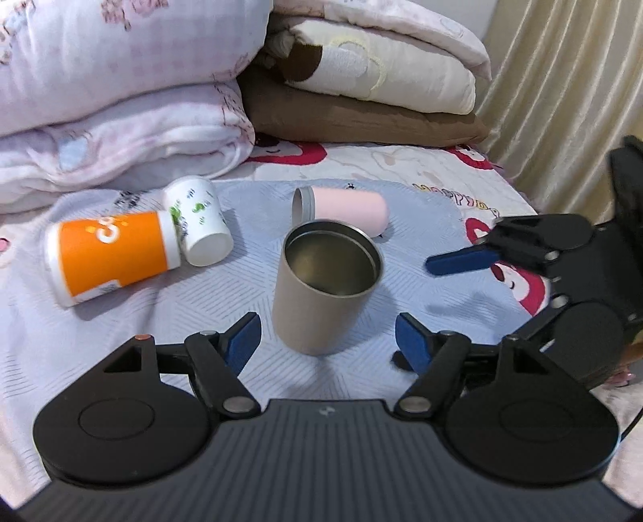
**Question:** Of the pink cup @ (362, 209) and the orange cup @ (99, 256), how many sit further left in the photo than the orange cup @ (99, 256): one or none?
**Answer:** None

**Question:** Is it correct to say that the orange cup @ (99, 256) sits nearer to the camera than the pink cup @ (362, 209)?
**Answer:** Yes

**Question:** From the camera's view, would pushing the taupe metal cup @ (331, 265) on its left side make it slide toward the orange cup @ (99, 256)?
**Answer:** No

